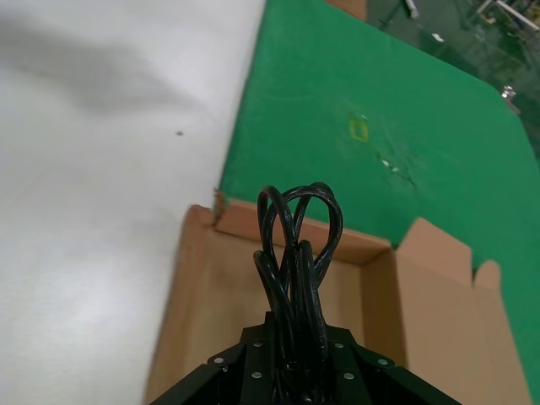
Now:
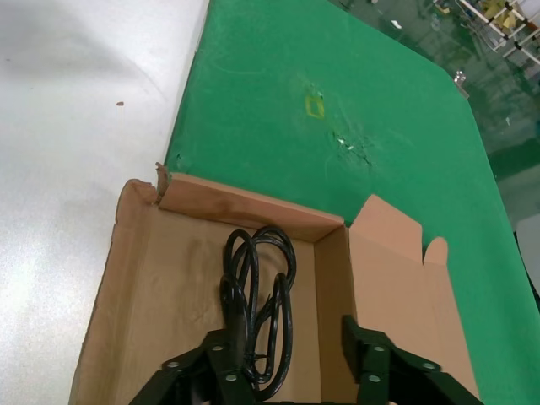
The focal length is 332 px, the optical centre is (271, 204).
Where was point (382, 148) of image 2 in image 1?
[427, 168]
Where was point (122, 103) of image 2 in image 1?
[182, 133]
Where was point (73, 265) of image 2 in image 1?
[141, 282]
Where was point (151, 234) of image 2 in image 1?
[208, 254]
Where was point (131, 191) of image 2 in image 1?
[192, 215]
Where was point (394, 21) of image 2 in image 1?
[435, 34]
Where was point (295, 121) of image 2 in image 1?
[340, 144]
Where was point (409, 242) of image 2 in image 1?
[458, 265]
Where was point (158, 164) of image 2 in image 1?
[216, 191]
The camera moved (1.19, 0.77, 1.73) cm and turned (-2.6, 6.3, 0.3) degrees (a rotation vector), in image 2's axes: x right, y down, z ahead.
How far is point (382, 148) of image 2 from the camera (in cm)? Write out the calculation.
In image 1: (427, 168)
Lens distortion: small
With the camera's turn undone = (427, 168) rotated by (2.6, -6.3, -0.3) degrees = (385, 154)
Disparity in y = 154 - 148 = 6 px, too small to triangulate
Estimated depth ≈ 51.4 cm
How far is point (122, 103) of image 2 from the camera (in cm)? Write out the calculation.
In image 1: (182, 133)
Lens distortion: small
With the camera's turn undone = (182, 133) rotated by (2.6, -6.3, -0.3) degrees = (140, 115)
Disparity in x = 140 - 122 = 18 px
Pixels from centre = 140 - 271 = -131 px
Depth = (focal length × move right - pixels from centre × move ahead) / disparity = (332 × 1.19 - (-131) × 1.73) / 18 = (395.08 - (-226.63)) / 18 = 621.71 / 18 = 34.5 cm
